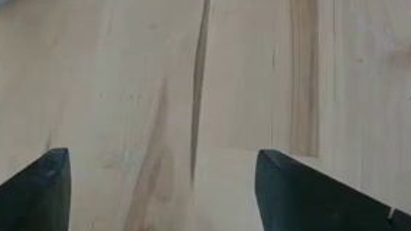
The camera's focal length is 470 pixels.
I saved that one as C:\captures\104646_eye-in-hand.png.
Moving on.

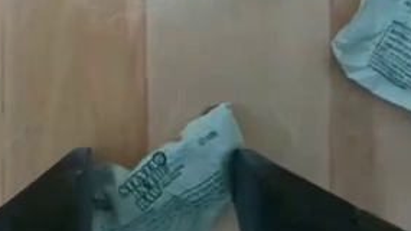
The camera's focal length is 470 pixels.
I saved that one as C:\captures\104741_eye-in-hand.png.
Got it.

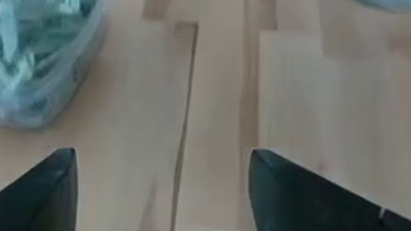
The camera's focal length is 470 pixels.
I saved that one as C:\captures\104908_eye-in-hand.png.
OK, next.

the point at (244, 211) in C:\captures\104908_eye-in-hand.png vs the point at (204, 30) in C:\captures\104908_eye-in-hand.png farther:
The point at (204, 30) in C:\captures\104908_eye-in-hand.png
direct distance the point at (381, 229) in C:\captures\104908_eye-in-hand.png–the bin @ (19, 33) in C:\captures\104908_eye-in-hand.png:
9.6 in
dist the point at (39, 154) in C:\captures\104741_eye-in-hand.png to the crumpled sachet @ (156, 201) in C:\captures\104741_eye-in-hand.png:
1.1 in
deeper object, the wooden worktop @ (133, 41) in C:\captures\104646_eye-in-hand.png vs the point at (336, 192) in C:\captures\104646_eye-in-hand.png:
The wooden worktop @ (133, 41) in C:\captures\104646_eye-in-hand.png
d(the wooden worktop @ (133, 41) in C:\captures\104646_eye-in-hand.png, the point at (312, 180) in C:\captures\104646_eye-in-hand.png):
4.5 in
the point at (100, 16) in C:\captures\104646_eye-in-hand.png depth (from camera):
7.5 in
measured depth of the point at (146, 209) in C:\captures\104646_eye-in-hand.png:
6.6 in
